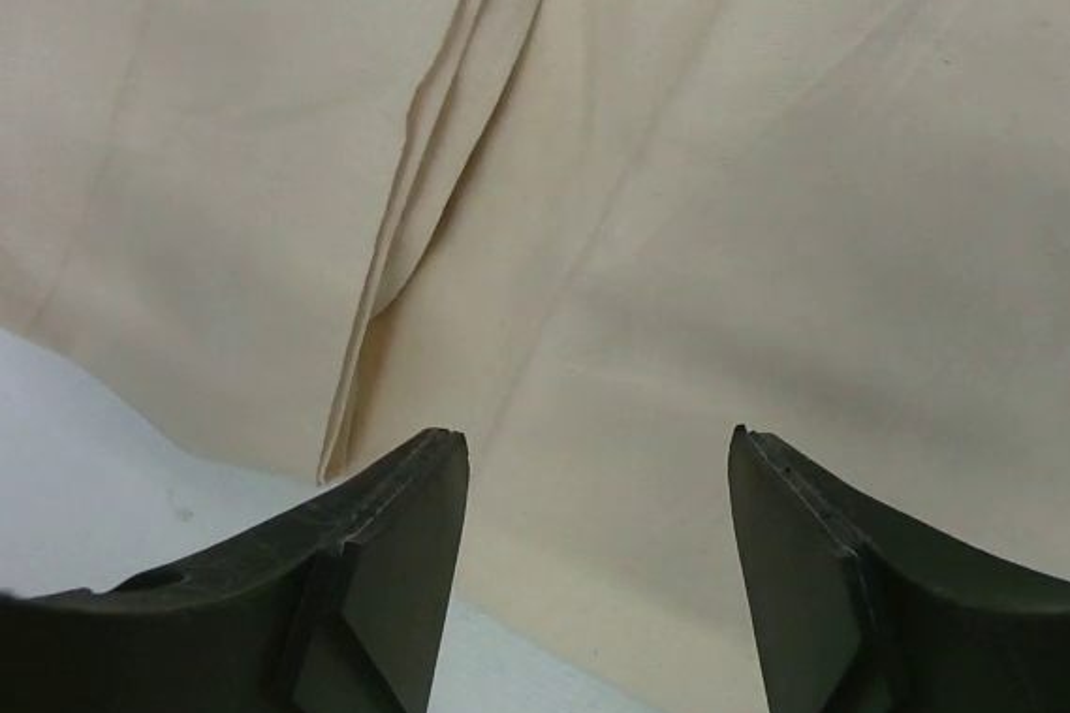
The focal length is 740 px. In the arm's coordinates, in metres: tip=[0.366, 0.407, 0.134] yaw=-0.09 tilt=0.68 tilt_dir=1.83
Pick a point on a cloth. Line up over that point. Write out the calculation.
Cloth: at (833, 172)
Going straight down, the gripper lands at: (676, 325)
Error right in the image ≈ 0.048 m
Error up in the image ≈ 0.053 m
Image right, in the arm's axes = (cos(yaw), sin(yaw)) = (cos(-0.09), sin(-0.09)) = (0.996, -0.090)
Image up, in the arm's axes = (-sin(yaw), cos(yaw)) = (0.090, 0.996)
Move = error right · image right + error up · image up = 0.048 · (0.996, -0.090) + 0.053 · (0.090, 0.996) = (0.053, 0.048) m
Goal = tip + move = (0.366, 0.407) + (0.053, 0.048) = (0.419, 0.455) m
Length of the move = √(0.053² + 0.048²) = 0.072 m
Lined up to begin with (within 0.02 m)? 0.072 ≥ 0.02, so no
